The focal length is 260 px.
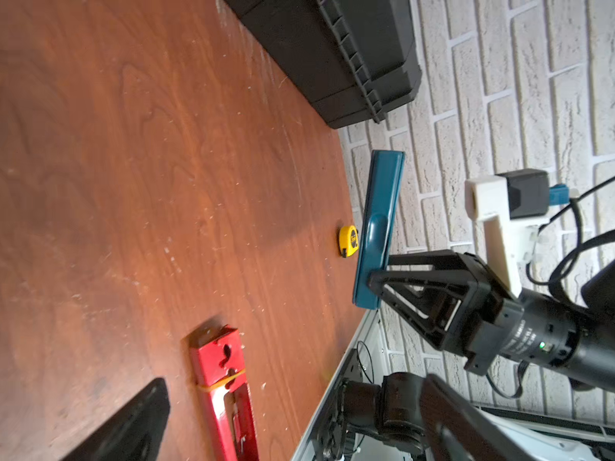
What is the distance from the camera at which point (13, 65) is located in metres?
0.142

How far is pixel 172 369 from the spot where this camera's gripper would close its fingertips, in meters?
0.153

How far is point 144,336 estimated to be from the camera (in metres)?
0.182

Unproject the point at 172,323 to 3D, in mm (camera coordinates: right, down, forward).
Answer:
(-109, 70, 201)

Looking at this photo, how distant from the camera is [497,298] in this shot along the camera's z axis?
0.649ft

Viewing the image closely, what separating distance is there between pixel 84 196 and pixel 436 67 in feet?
2.063

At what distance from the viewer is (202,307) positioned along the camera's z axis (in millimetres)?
228

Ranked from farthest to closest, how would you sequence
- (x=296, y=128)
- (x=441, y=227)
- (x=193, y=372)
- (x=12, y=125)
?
(x=441, y=227) > (x=296, y=128) > (x=193, y=372) > (x=12, y=125)

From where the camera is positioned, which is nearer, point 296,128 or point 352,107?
point 296,128

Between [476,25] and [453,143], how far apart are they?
195mm

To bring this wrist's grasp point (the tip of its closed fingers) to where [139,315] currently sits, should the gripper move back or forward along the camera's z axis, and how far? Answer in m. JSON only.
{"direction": "forward", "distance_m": 0.088}

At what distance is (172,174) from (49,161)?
80 mm

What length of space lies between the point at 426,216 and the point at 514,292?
43.9 cm

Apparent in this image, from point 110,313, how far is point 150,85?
0.564ft

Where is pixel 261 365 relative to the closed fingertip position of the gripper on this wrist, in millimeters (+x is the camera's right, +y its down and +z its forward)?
(-48, 89, 191)

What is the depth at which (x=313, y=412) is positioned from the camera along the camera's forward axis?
0.366 metres

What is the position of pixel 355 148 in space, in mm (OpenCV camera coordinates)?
(117, -187, 646)

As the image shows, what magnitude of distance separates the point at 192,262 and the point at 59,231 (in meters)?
0.093

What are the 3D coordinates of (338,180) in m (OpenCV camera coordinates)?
(0.065, -0.100, 0.567)

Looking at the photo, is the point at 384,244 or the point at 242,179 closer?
the point at 384,244

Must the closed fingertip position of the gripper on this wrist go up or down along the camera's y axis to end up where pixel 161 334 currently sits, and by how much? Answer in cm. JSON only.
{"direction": "down", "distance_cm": 2.2}

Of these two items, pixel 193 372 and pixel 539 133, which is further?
pixel 539 133

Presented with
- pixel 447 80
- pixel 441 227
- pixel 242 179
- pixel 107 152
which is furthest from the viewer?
pixel 441 227

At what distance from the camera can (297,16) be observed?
1.044ft

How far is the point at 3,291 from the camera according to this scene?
0.414 feet

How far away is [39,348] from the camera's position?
0.134m

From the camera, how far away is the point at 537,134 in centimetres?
50.2
